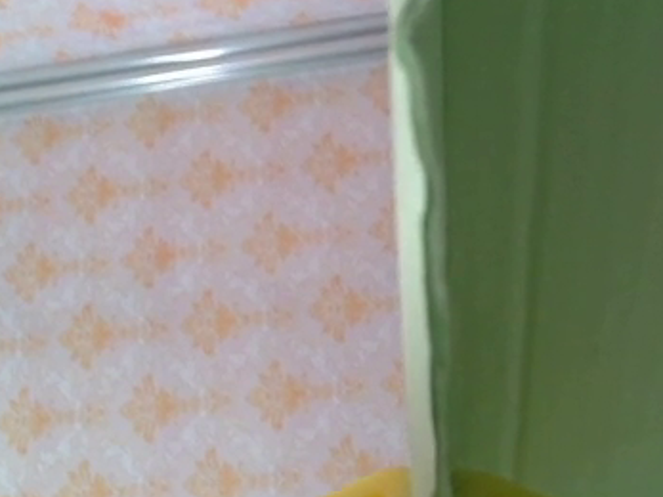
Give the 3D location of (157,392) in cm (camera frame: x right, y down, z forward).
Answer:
(-15.6, 13.2, 71.7)

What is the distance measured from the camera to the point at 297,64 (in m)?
0.741

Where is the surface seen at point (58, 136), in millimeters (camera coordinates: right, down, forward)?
(-276, -115, 805)

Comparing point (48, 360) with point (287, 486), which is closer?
point (287, 486)

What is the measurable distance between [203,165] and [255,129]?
6.2 centimetres

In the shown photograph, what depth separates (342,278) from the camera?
2.279 ft

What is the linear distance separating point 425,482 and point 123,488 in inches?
27.22

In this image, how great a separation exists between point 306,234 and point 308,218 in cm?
1.5

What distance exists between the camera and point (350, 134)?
0.724 m

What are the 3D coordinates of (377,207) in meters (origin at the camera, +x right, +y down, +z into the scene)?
(0.044, -0.039, 0.700)

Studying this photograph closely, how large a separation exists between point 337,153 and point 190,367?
241mm

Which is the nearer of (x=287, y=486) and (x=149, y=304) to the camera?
(x=287, y=486)

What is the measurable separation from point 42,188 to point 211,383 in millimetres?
273

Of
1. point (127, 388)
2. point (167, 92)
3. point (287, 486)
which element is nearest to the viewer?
point (287, 486)

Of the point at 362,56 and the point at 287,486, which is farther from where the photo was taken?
the point at 362,56

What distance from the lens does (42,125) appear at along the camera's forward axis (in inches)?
32.02

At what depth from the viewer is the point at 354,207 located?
0.706 meters

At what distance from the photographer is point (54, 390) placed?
74.5 centimetres

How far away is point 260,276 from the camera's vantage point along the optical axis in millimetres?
716

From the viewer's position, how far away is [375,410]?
2.163 ft

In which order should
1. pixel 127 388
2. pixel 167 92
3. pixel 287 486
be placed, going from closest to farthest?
1. pixel 287 486
2. pixel 127 388
3. pixel 167 92

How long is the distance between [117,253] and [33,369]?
0.133 metres

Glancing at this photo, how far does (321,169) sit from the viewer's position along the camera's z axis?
0.724 meters
